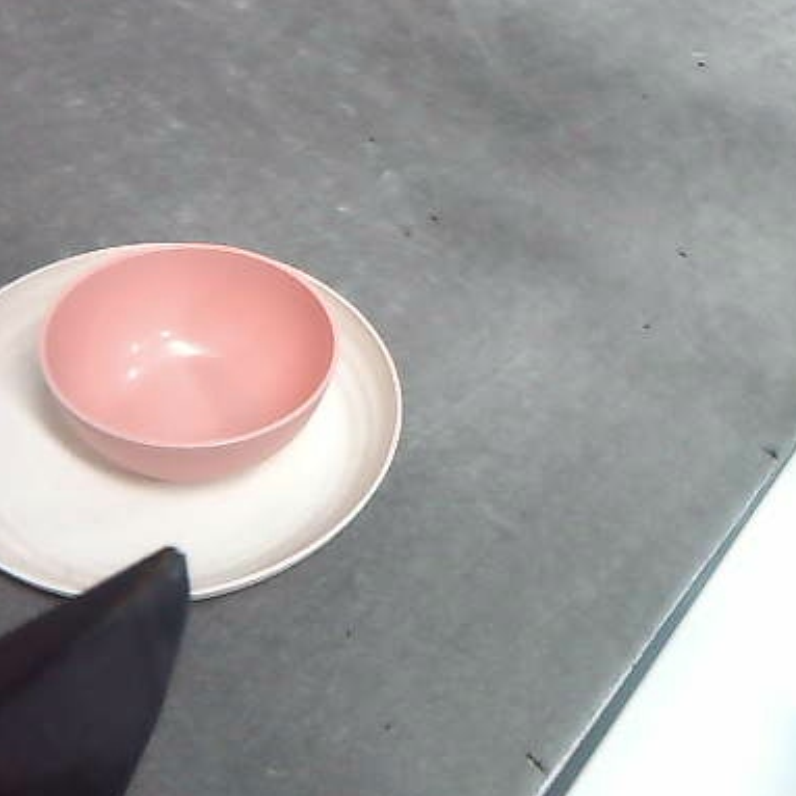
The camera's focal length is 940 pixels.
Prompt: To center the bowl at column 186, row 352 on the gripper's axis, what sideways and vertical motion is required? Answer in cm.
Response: 17.7 to the left and 9.8 down

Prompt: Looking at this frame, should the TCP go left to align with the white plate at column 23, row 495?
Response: Yep

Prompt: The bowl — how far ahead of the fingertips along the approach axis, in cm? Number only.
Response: 33.3

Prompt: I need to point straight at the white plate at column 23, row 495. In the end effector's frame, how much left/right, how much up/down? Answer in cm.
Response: 21.9 to the left and 13.0 down

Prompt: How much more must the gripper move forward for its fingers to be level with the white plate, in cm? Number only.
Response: 24.8

